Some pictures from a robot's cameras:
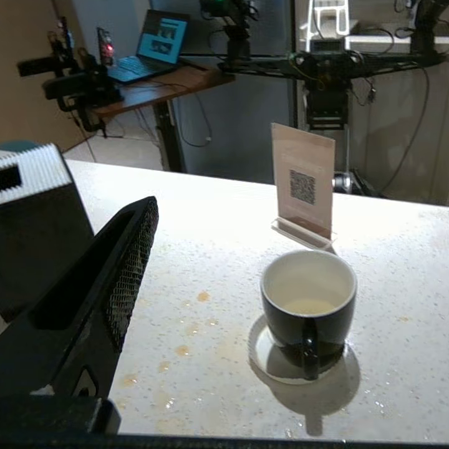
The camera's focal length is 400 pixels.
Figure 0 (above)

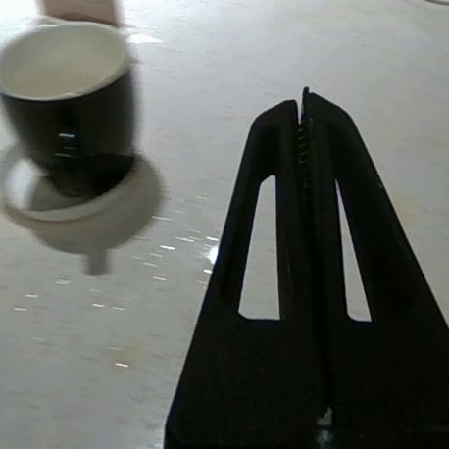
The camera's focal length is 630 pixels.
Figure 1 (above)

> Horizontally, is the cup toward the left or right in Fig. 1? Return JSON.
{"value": "left"}
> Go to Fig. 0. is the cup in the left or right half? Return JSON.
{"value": "right"}
